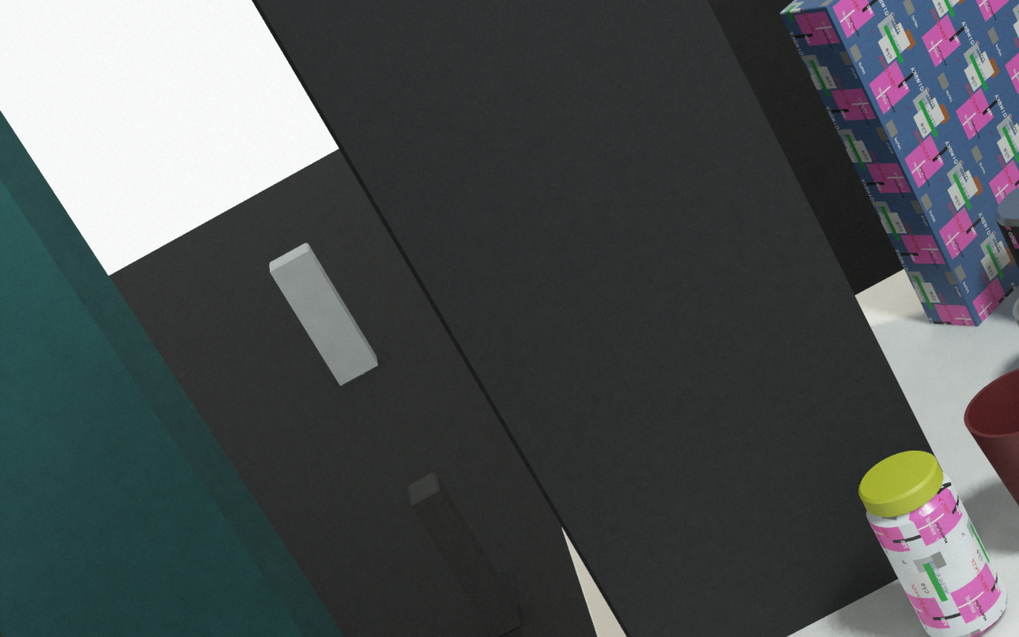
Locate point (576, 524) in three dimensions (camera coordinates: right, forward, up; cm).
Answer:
(4.7, 147.2, -14.5)

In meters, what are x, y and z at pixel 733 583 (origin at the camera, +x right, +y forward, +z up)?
(0.161, 1.503, -0.190)

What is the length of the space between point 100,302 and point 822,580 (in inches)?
64.63

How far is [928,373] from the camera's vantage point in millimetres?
1751

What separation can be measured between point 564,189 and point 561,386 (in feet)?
0.462

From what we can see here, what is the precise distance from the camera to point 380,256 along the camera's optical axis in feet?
16.656

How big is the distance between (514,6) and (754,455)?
0.365 metres

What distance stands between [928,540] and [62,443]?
1.766 metres

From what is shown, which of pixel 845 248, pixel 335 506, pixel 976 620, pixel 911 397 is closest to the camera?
pixel 976 620

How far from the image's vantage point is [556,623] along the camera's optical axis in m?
3.189

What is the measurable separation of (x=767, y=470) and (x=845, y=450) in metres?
0.057

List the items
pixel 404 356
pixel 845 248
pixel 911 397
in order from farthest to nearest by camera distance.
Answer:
pixel 404 356 > pixel 845 248 > pixel 911 397

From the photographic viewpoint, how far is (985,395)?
1454 millimetres

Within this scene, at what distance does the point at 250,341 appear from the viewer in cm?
501.7

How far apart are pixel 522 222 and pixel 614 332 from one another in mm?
103

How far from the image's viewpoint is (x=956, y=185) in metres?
1.755

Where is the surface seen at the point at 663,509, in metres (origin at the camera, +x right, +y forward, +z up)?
(0.109, 1.476, -0.135)

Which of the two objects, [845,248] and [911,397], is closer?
[911,397]

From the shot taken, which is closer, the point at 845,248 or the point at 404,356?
the point at 845,248

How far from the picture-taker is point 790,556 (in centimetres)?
150.0

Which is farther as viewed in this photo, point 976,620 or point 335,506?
point 335,506

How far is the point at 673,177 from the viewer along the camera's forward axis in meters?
1.391

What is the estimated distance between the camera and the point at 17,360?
9.346ft
